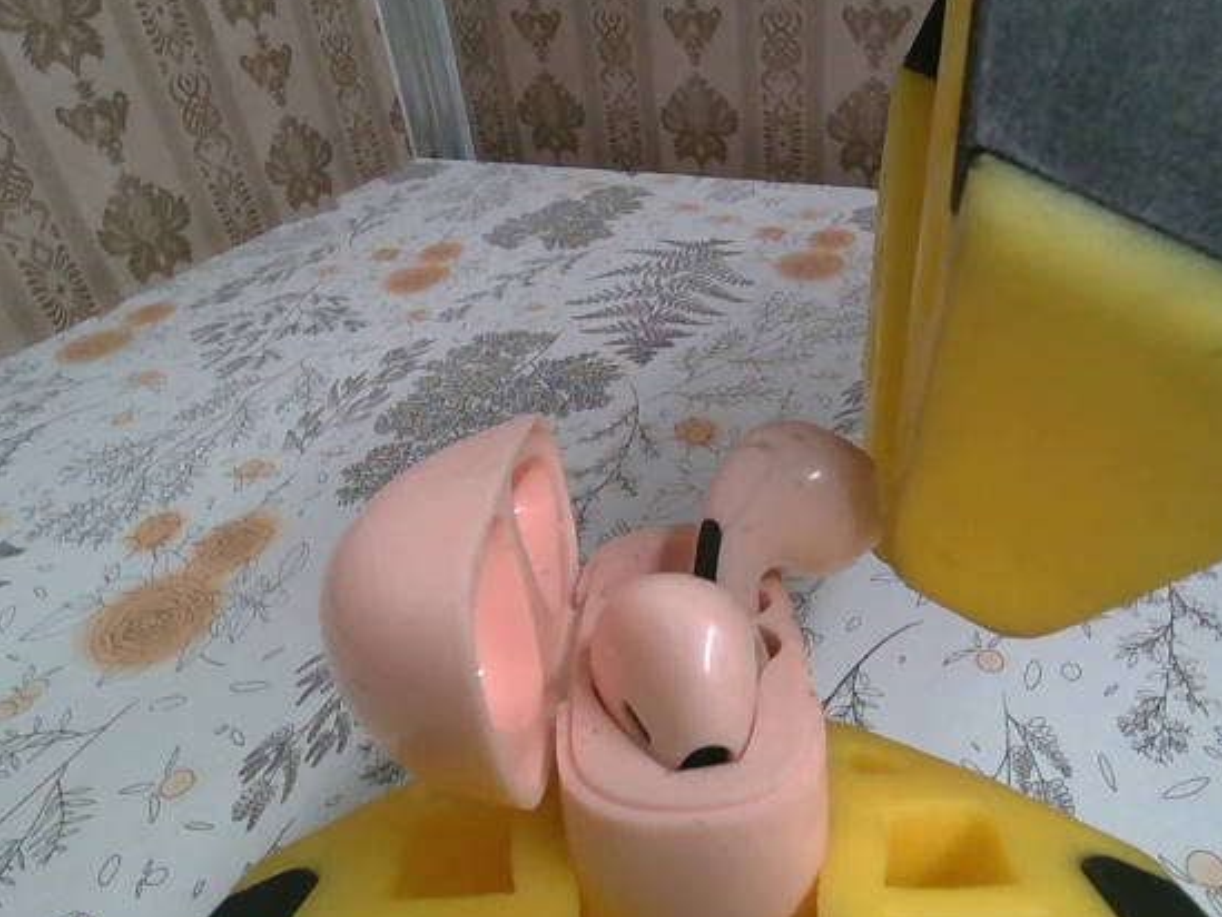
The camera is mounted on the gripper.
**What's the grasp width for the seated earbud at (671,642) (centimetres)?**
1.3 centimetres

**How far back from the lens is the seated earbud at (671,642) (centimetres)?**
6.3 centimetres

